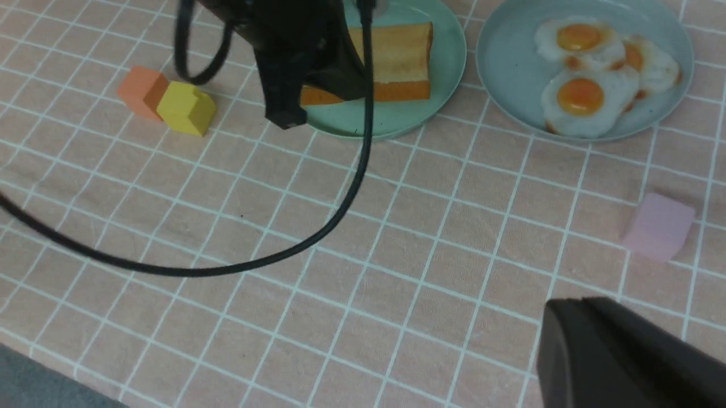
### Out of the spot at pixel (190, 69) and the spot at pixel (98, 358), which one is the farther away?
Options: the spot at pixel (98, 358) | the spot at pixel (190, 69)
the spot at pixel (190, 69)

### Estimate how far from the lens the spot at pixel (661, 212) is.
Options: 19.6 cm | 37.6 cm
37.6 cm

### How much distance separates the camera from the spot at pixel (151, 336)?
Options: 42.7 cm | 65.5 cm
42.7 cm

